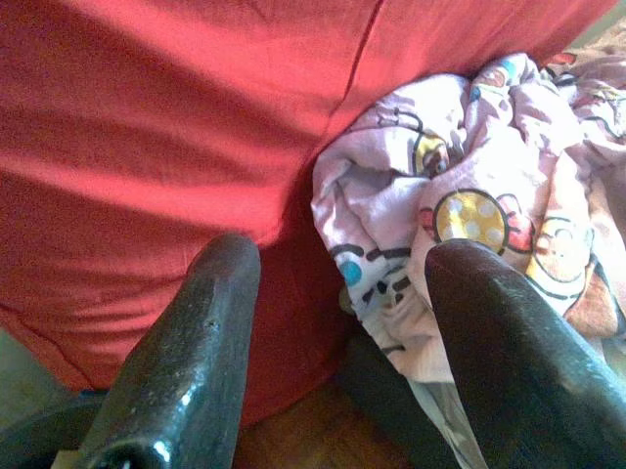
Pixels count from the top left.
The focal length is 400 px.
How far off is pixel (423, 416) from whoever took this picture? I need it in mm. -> 492
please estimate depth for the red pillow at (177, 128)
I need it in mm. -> 205
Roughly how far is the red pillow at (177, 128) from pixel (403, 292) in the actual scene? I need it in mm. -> 272
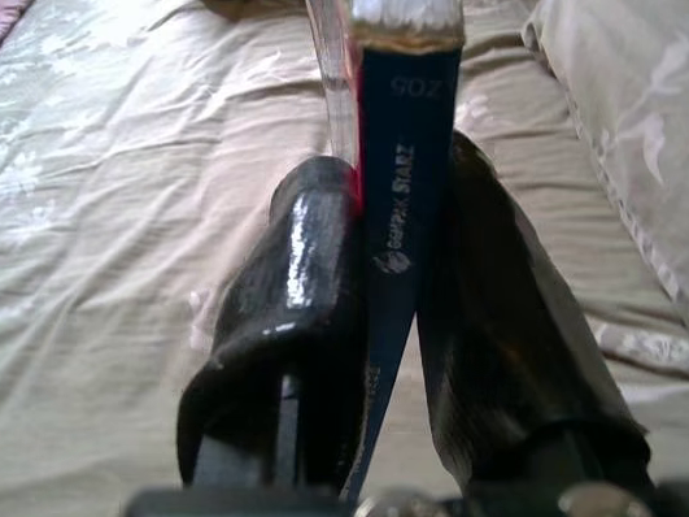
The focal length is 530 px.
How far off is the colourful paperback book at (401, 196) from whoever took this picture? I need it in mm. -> 65
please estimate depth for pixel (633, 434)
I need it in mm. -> 67
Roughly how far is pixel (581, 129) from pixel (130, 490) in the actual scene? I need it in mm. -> 494
